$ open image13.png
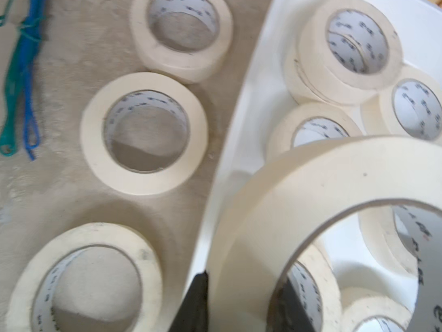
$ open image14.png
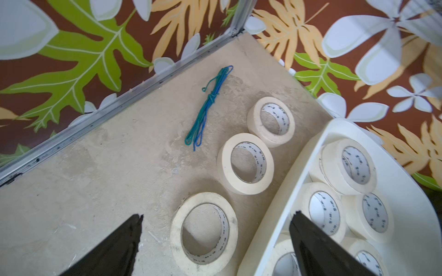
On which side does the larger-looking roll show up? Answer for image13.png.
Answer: Right
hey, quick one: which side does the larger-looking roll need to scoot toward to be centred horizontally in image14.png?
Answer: Left
